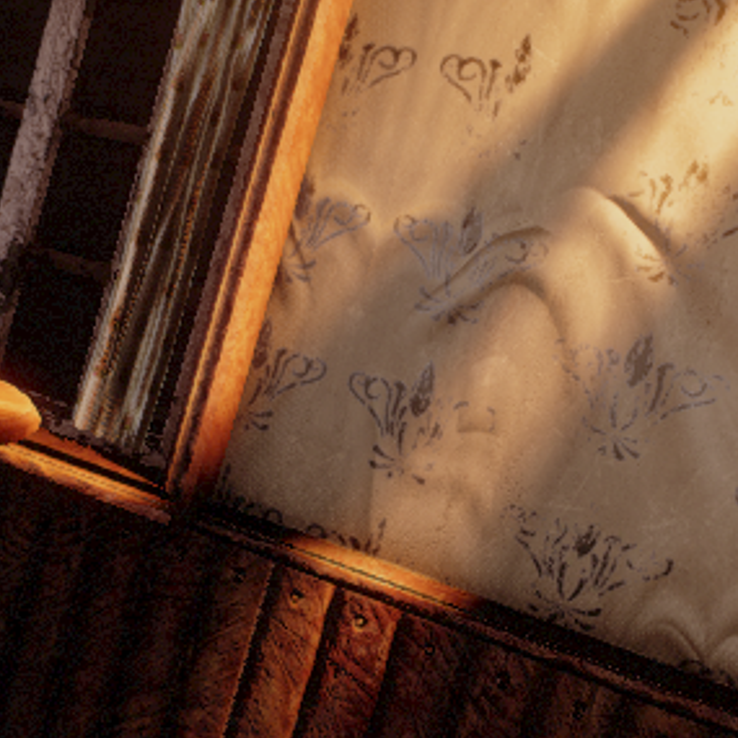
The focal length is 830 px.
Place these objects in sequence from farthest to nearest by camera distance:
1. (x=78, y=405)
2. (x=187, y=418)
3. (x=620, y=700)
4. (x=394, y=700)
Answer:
(x=78, y=405) > (x=187, y=418) > (x=394, y=700) > (x=620, y=700)

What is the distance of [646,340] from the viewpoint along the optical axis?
4.98ft

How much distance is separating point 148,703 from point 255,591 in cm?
37

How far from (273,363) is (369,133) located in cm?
52

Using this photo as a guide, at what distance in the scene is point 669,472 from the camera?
145cm

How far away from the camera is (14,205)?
2262 mm

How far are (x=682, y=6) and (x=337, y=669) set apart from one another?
4.69 feet

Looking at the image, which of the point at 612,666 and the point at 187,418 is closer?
the point at 612,666

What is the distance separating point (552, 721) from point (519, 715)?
6 centimetres

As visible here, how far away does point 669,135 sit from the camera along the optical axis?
1.57 m

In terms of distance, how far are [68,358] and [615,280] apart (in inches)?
127

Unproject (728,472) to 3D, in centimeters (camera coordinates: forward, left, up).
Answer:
(141, -65, -19)

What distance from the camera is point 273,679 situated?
65.8 inches

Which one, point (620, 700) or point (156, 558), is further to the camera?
point (156, 558)

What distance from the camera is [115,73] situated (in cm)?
434

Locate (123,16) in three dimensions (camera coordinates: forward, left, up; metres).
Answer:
(4.38, 1.12, 1.60)

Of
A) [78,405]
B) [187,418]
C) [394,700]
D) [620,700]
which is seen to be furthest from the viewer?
[78,405]

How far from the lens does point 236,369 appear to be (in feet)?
6.04

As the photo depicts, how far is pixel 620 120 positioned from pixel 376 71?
0.54 metres

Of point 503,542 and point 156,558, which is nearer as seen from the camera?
point 503,542

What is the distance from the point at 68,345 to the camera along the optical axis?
4.20 meters

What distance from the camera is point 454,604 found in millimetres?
1539

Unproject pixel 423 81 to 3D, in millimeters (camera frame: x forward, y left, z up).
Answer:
(1819, -125, 573)
